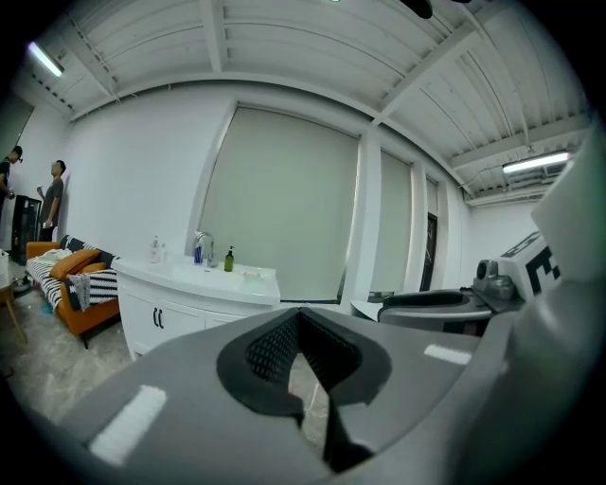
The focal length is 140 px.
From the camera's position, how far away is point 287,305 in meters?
1.336

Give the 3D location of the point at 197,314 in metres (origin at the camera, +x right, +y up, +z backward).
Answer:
(-0.528, -0.382, -0.596)

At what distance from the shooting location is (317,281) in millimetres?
1452

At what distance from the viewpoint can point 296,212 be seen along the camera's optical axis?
1.388 metres

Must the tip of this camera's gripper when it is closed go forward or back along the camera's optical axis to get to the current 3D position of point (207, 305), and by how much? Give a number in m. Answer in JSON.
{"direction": "forward", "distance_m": 0.495}

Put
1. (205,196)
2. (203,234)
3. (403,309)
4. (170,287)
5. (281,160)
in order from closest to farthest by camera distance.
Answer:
(403,309)
(170,287)
(203,234)
(205,196)
(281,160)

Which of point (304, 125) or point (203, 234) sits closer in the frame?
point (203, 234)

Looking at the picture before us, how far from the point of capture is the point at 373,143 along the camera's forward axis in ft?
4.752

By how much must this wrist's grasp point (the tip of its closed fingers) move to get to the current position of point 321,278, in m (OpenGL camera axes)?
(0.216, -0.346, -1.352)

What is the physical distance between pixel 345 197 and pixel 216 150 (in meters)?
1.438

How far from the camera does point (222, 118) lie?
3.494 feet

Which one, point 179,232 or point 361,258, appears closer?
point 179,232

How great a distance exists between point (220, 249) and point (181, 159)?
91.7 cm

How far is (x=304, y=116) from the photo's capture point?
1397mm

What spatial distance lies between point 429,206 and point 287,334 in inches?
119.10

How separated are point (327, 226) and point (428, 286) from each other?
2405mm

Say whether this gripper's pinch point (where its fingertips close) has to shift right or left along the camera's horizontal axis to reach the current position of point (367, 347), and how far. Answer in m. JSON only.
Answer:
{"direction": "right", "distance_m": 0.022}

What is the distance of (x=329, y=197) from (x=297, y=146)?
25.96 inches

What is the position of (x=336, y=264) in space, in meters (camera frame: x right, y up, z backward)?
(0.394, -0.268, -1.506)

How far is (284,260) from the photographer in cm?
136.0

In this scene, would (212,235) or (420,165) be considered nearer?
(212,235)

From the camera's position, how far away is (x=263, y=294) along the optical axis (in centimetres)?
66.3

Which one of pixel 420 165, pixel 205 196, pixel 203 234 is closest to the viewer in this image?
pixel 203 234

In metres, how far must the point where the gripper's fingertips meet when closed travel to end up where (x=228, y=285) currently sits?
0.740

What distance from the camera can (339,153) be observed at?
1.516 meters

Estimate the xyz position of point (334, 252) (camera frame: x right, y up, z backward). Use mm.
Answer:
(369, -133, -1496)

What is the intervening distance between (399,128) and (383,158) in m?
0.472
